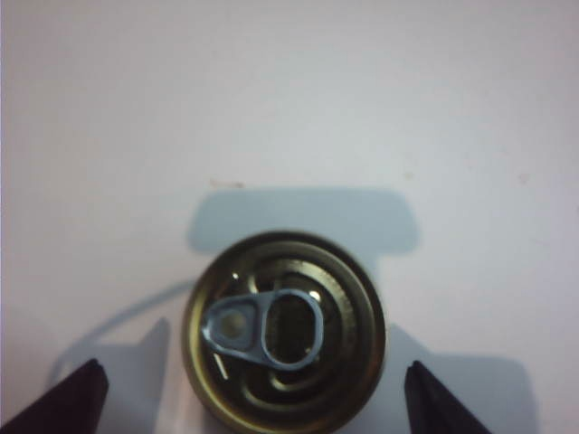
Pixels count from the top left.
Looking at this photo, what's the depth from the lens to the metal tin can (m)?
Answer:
0.109 meters
